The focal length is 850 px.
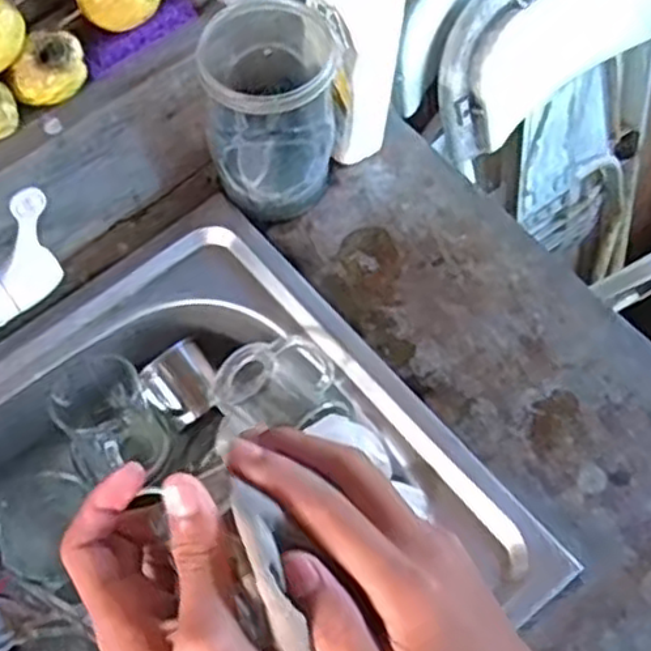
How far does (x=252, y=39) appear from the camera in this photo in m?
0.66

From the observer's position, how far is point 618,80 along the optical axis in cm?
109.4

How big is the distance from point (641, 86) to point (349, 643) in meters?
1.00

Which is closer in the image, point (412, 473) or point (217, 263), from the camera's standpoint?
point (412, 473)

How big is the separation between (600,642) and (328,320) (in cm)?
29.1

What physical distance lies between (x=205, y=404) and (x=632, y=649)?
1.165 feet

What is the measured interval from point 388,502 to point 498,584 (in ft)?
0.89

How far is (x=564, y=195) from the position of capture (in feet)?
3.61

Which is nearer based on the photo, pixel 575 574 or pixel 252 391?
pixel 575 574

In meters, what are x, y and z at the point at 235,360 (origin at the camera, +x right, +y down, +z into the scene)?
(-0.072, 0.028, 0.676)

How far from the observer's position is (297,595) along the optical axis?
313 mm

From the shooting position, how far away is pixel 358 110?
0.68 meters

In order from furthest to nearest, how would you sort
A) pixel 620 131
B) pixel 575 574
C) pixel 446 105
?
pixel 620 131 → pixel 446 105 → pixel 575 574

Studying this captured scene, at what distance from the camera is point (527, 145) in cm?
99.3

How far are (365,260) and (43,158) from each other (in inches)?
10.27

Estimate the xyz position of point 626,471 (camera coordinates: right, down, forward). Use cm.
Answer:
(21.2, 10.3, 61.5)

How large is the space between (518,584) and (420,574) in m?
0.29

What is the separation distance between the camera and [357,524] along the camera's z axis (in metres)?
0.32

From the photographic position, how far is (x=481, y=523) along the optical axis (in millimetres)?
593

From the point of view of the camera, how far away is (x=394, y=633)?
0.32 metres

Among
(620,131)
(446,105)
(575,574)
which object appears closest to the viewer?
(575,574)

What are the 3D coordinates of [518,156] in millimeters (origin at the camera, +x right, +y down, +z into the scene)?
(224, -197, 1008)
